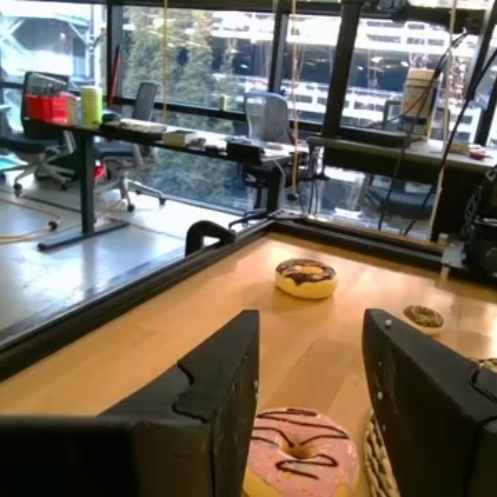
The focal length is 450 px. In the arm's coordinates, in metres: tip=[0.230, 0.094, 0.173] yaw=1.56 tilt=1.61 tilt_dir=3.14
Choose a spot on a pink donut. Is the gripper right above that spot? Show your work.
Pink donut: at (303, 449)
Spot straight below the gripper: below the image
Gap right in the image ≈ 0.036 m
Gap up in the image ≈ 0.143 m
Image right, in the arm's axes = (cos(yaw), sin(yaw)) = (cos(1.56), sin(1.56)) = (0.011, 1.000)
Image up, in the arm's axes = (-sin(yaw), cos(yaw)) = (-1.000, 0.011)
Move = gap right * image right + gap up * image up = 0.036 * (0.011, 1.000) + 0.143 * (-1.000, 0.011) = (-0.143, 0.038) m
Goal = tip + move = (0.230, 0.094) + (-0.143, 0.038) = (0.087, 0.132) m
Distance to move = sqrt((-0.143)^2 + 0.038^2) = 0.148 m
Lined up (within 0.02 m)? 0.148 >= 0.02, so no
